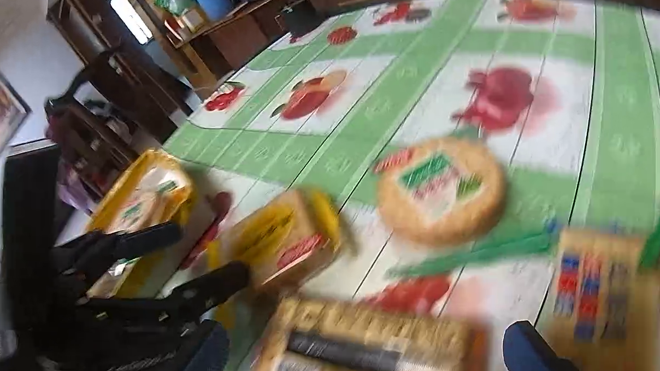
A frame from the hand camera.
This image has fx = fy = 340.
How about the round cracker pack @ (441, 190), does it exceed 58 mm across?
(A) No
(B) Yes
B
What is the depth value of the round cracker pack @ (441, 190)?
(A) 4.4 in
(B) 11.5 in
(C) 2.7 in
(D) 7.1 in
D
